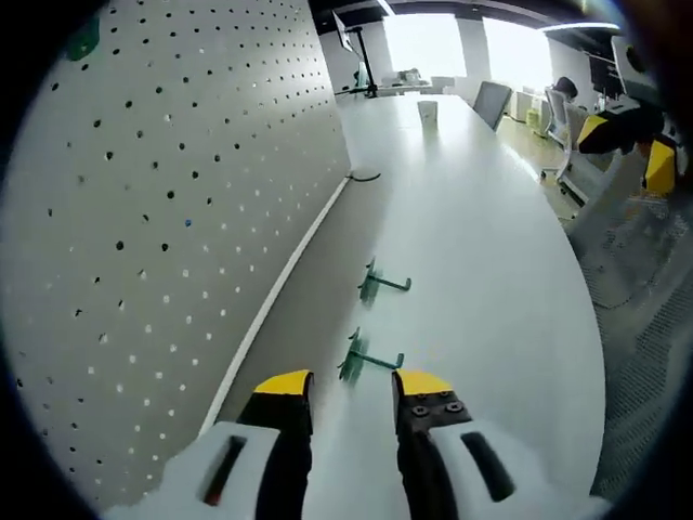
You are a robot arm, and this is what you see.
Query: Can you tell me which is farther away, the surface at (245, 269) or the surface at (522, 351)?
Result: the surface at (245, 269)
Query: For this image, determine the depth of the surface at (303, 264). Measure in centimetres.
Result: 26.4 cm
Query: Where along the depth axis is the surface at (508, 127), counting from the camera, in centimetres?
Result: 297.5 cm
